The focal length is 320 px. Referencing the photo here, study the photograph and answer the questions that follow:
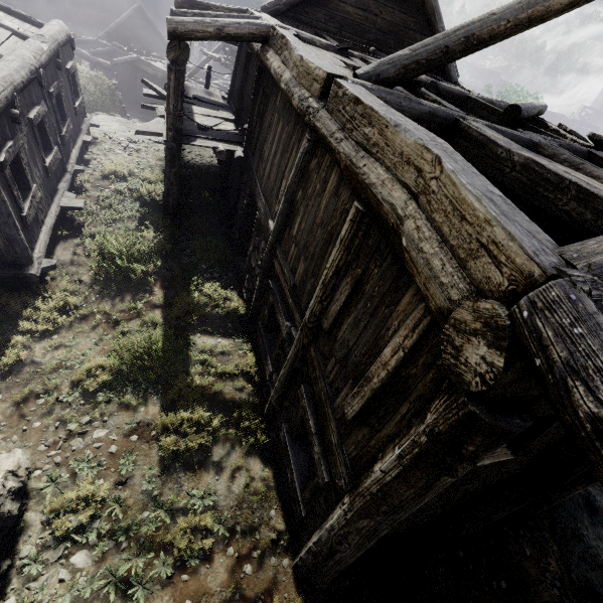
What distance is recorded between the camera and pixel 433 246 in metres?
2.65

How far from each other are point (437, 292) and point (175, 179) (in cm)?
966

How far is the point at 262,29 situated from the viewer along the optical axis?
7.87m

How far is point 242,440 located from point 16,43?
12036mm

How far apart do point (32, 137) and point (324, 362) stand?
896cm

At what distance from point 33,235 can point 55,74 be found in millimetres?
5684

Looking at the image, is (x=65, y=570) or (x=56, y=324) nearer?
(x=65, y=570)

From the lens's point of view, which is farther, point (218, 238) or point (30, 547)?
point (218, 238)

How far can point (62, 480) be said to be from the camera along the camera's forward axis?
5.03m

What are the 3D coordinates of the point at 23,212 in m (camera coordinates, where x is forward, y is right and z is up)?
(6.91, -5.87, 1.87)

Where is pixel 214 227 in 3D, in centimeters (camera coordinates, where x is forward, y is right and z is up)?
(1110, -295, 254)

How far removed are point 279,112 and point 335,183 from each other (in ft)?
12.6

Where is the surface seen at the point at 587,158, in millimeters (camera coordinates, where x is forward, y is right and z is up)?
(7243, 6457, 3223)

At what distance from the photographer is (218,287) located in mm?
8885

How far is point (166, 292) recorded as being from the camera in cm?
838

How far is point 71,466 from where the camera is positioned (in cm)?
512

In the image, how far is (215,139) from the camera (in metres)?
9.94

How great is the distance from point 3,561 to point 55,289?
5.11m

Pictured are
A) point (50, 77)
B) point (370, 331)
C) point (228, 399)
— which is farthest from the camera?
point (50, 77)

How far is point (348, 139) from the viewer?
163 inches

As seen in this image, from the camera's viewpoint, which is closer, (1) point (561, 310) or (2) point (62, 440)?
(1) point (561, 310)

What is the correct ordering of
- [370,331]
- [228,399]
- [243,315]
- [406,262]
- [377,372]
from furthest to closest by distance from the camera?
[243,315] > [228,399] > [370,331] > [377,372] > [406,262]

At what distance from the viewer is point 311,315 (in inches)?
185
